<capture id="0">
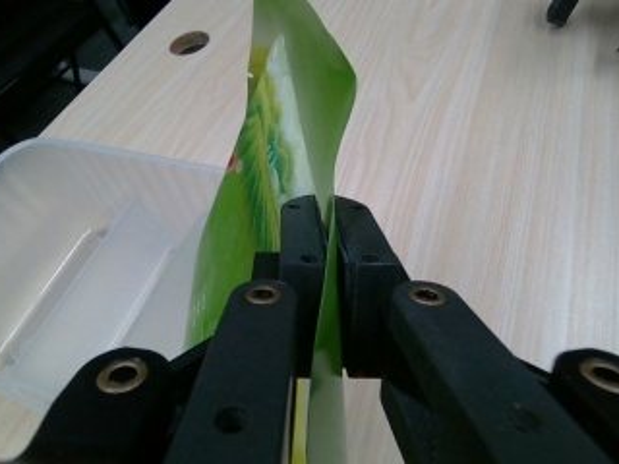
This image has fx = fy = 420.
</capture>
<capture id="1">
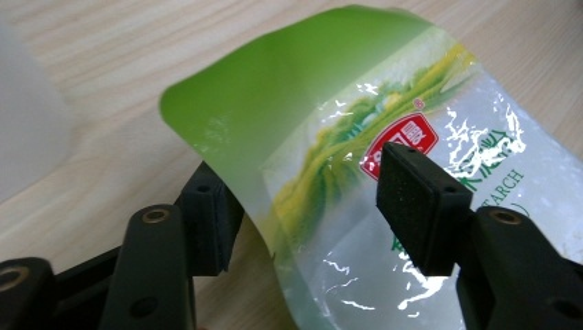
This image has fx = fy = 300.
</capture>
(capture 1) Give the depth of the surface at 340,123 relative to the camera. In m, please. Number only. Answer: 0.113
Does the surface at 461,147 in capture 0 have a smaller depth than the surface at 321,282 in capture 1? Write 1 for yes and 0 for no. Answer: 0
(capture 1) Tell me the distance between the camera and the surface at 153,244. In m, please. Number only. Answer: 0.061
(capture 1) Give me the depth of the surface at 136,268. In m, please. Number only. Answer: 0.054
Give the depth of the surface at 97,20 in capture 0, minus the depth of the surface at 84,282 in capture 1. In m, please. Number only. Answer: 1.055
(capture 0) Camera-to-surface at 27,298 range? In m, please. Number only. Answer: 0.302
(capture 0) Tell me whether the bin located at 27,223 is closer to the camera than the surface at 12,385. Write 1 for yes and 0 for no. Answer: 0
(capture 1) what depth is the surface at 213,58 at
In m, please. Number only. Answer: 0.132
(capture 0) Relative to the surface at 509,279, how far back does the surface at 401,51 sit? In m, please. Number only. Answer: 0.152
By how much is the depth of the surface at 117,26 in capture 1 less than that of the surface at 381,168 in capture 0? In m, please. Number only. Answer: 0.218
